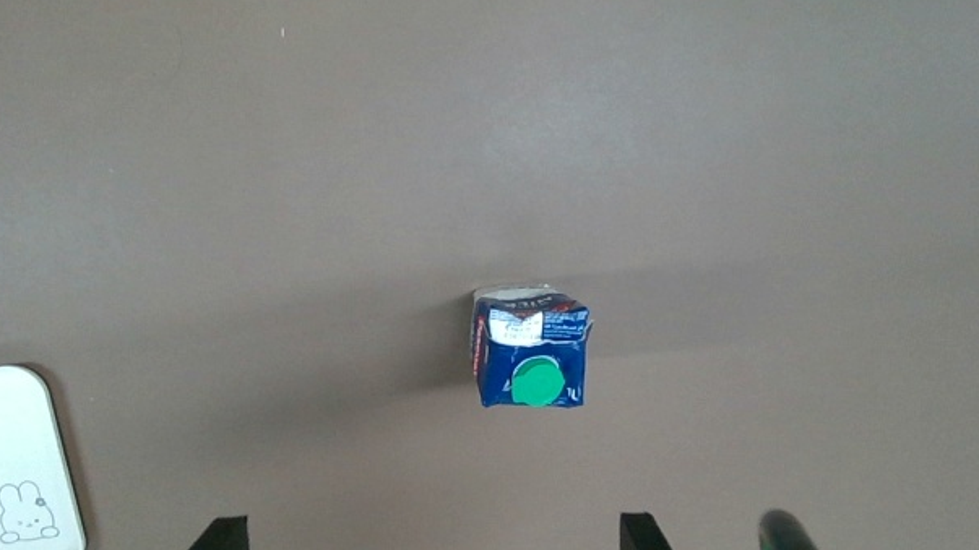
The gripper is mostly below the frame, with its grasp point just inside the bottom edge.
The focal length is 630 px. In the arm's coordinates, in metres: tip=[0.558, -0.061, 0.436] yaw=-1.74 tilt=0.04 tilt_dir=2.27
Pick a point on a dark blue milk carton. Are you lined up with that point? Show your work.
Dark blue milk carton: at (528, 335)
Going straight down, the gripper lands at: (471, 292)
Error right in the picture ≈ 0.040 m
Error up in the picture ≈ 0.001 m
Picture right, in the arm's axes = (cos(yaw), sin(yaw)) = (cos(-1.74), sin(-1.74)) = (-0.168, -0.986)
Picture up, in the arm's axes = (-sin(yaw), cos(yaw)) = (0.986, -0.168)
Move = error right * picture right + error up * picture up = 0.040 * (-0.168, -0.986) + 0.001 * (0.986, -0.168) = (-0.006, -0.040) m
Goal = tip + move = (0.558, -0.061) + (-0.006, -0.040) = (0.552, -0.101) m
Length of the move = sqrt((-0.006)^2 + (-0.040)^2) = 0.040 m
Lined up (within 0.02 m)? 0.040 >= 0.02, so no
